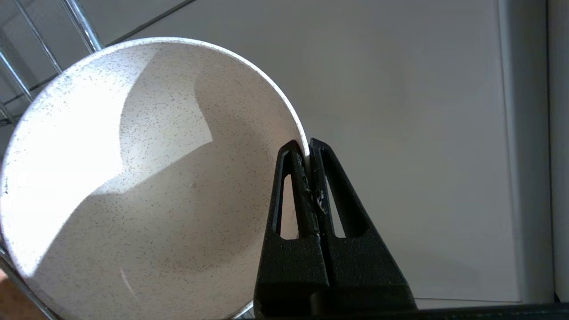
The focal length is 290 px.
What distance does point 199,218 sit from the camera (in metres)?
0.180

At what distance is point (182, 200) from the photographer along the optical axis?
0.591 ft
